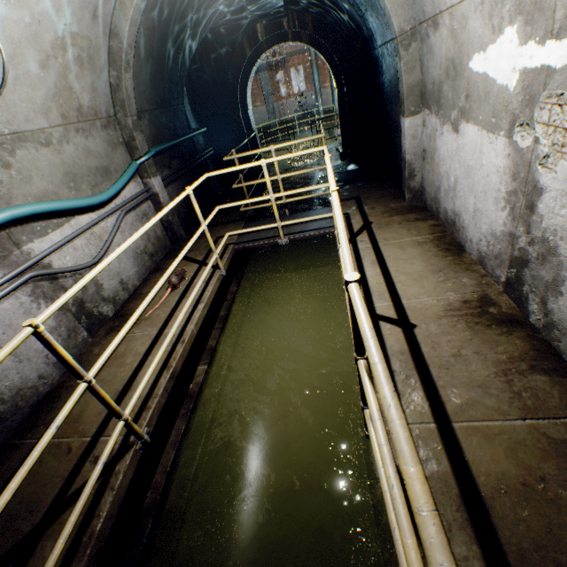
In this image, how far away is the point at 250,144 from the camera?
11.0 metres

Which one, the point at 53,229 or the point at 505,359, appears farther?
the point at 53,229

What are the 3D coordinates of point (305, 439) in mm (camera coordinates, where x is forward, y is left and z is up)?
(2938, -225, -1620)

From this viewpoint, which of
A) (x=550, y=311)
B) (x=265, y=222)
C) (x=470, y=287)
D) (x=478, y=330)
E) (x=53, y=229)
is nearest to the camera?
(x=550, y=311)

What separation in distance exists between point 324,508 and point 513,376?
1.85 metres

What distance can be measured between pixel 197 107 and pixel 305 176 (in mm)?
4577

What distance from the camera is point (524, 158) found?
6.84ft

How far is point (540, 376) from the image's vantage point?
6.36ft

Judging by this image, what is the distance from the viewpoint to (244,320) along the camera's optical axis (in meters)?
4.75

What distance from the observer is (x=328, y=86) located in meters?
21.7

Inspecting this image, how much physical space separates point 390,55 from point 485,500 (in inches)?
243

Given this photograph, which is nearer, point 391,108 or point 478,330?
point 478,330

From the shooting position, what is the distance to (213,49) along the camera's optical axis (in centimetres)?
873

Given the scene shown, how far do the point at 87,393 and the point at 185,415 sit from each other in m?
1.00

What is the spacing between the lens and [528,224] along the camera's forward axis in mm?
2160

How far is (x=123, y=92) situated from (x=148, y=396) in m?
4.29

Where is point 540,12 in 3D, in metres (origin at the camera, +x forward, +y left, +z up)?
(1.68, -1.52, 1.60)

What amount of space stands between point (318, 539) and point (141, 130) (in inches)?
227

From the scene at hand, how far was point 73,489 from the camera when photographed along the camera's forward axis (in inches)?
80.6

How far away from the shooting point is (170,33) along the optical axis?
516 cm

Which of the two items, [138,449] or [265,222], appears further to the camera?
[265,222]

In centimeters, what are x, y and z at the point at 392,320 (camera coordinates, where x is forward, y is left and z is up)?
(267, -102, -35)

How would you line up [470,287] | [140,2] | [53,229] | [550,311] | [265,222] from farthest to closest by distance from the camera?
[265,222]
[140,2]
[53,229]
[470,287]
[550,311]
